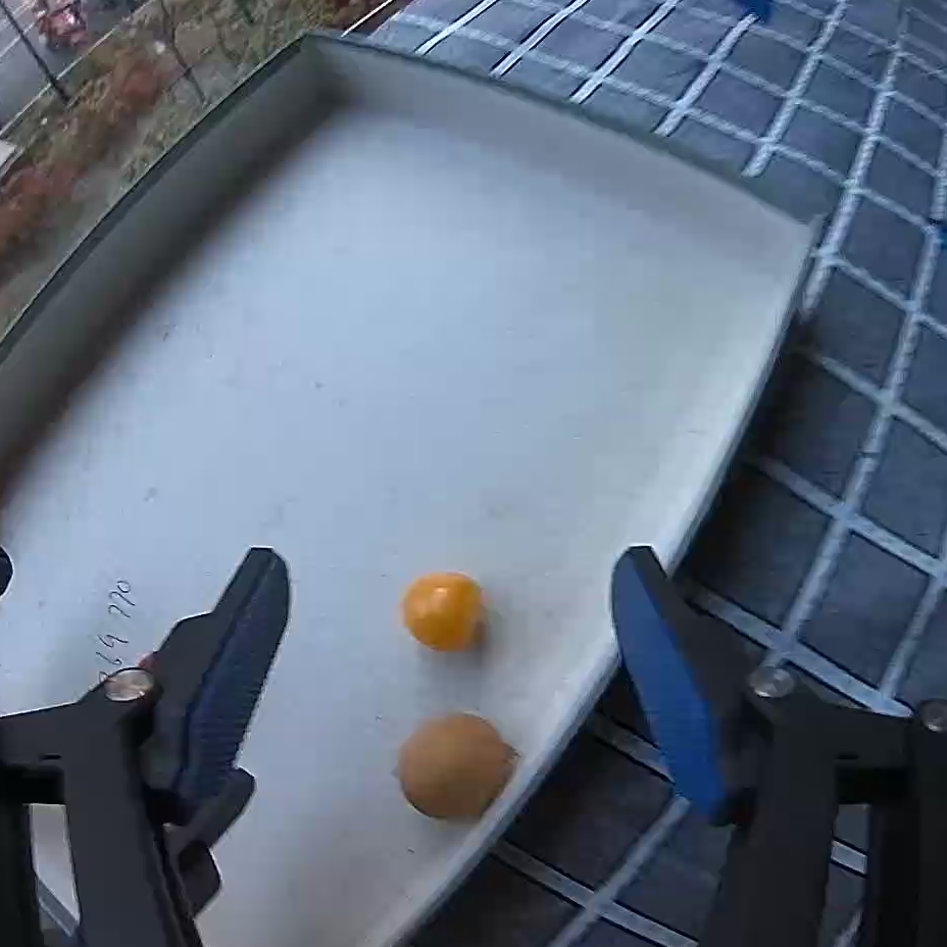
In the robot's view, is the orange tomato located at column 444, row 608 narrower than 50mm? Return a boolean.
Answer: true
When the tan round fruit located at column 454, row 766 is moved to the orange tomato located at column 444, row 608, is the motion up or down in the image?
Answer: up
